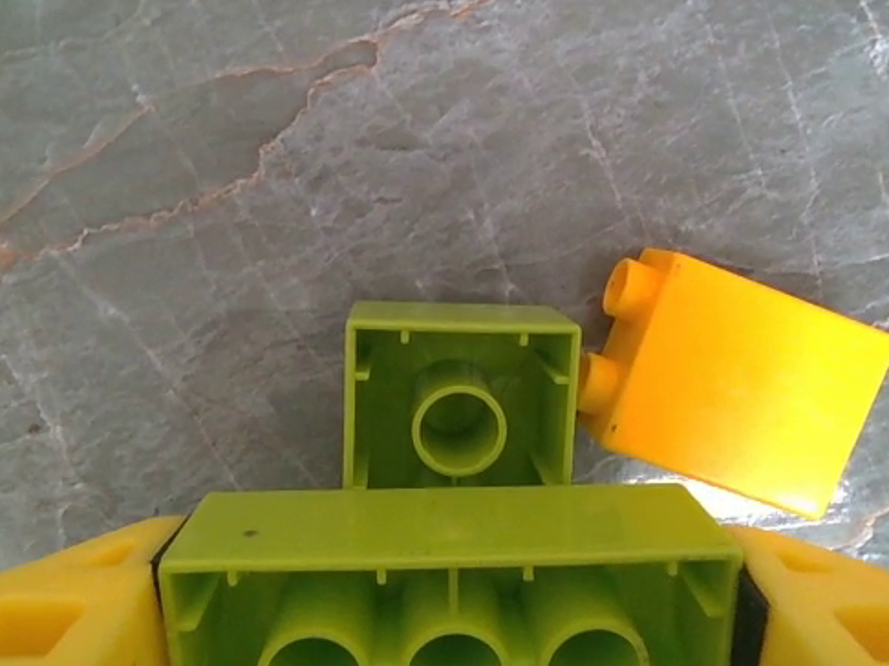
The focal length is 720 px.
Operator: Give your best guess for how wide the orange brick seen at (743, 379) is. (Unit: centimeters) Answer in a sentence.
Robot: Width-wise, the orange brick seen at (743, 379) comes in at 4.1 centimeters.
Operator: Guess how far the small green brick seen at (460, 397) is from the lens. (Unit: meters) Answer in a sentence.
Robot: The small green brick seen at (460, 397) is at a depth of 0.105 meters.
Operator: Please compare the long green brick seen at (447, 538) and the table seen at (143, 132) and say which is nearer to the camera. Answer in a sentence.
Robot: Out of the long green brick seen at (447, 538) and the table seen at (143, 132), closest to the camera is the long green brick.
